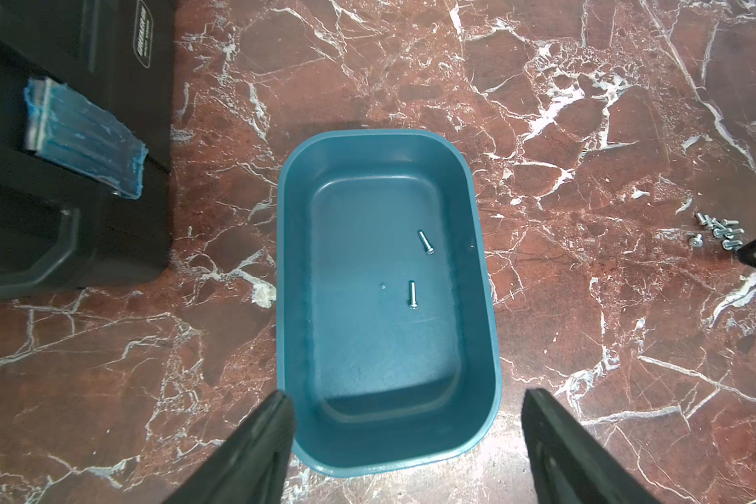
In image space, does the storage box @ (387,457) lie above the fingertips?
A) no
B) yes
A
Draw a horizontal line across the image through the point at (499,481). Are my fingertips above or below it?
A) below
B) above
B
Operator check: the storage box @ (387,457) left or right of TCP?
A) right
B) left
B
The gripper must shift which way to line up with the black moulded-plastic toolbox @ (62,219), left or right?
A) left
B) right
A
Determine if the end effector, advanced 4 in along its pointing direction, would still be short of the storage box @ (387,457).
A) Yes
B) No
B
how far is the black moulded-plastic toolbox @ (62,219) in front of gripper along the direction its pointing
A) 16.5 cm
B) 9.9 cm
B
